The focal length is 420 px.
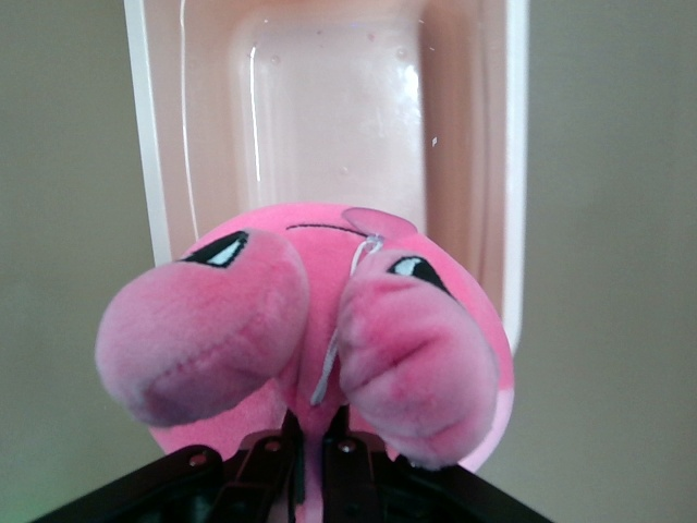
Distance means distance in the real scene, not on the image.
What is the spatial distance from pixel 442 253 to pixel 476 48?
0.682 ft

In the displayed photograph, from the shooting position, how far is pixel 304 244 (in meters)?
0.15

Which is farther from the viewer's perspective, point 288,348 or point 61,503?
point 61,503

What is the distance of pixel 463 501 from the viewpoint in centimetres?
9.4

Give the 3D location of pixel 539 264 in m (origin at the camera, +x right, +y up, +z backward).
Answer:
(0.184, -0.001, -0.410)

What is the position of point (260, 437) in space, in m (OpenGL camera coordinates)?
(-0.026, -0.051, -0.123)

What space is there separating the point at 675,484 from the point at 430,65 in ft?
1.65

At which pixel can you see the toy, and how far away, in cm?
(306,339), 13.5 cm

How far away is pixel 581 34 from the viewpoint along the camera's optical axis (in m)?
0.37

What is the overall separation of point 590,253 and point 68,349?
54.0 cm

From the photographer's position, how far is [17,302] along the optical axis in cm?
43.1

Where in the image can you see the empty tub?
(147, 163)

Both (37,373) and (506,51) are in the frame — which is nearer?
(506,51)

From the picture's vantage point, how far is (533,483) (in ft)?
1.48

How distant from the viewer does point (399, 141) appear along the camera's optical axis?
392 mm

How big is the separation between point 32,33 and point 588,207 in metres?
0.55

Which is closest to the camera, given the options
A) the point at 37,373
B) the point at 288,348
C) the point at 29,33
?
the point at 288,348

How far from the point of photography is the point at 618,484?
449 mm

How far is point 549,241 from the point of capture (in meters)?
0.41
